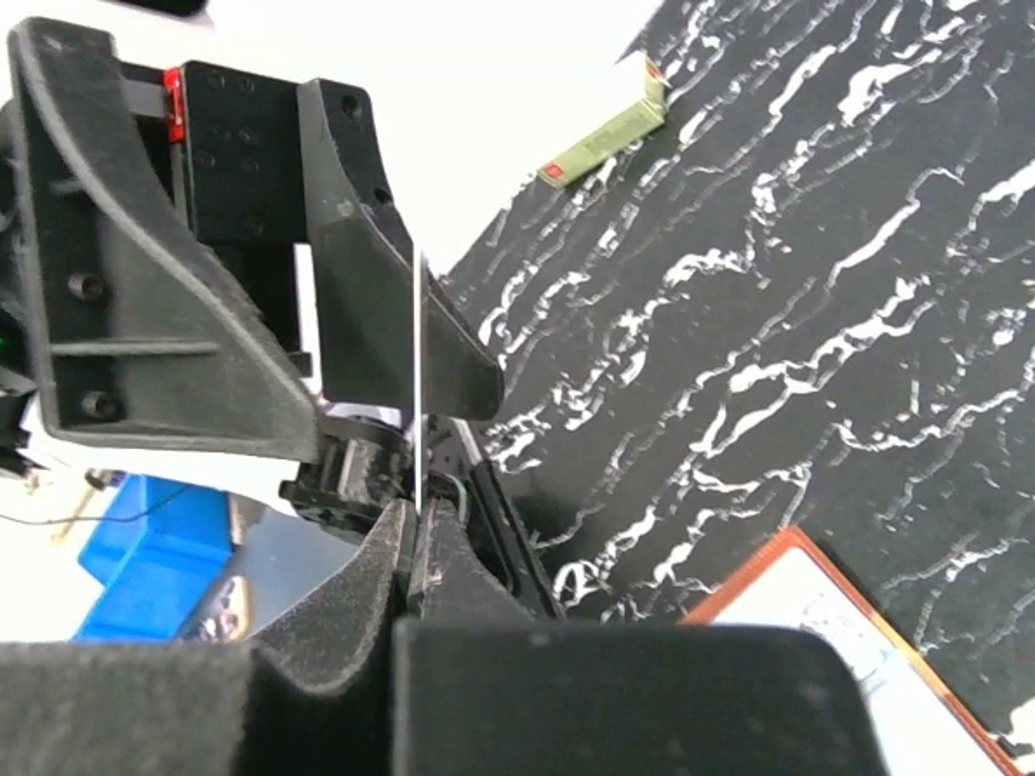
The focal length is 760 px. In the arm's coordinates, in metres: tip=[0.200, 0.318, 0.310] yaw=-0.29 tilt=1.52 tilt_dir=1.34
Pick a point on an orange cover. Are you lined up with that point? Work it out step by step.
Orange cover: at (778, 555)
Spot straight below the gripper: (950, 730)
Error right in the image ≈ -0.046 m
Error up in the image ≈ 0.093 m
Image right, in the arm's axes = (cos(yaw), sin(yaw)) = (cos(-0.29), sin(-0.29)) = (0.958, -0.286)
Image up, in the arm's axes = (-sin(yaw), cos(yaw)) = (0.286, 0.958)
Move = error right * image right + error up * image up = -0.046 * (0.958, -0.286) + 0.093 * (0.286, 0.958) = (-0.017, 0.102) m
Goal = tip + move = (0.200, 0.318) + (-0.017, 0.102) = (0.183, 0.420) m
Distance to move = sqrt((-0.017)^2 + 0.102^2) = 0.103 m
Lined up (within 0.02 m)? 0.103 >= 0.02, so no
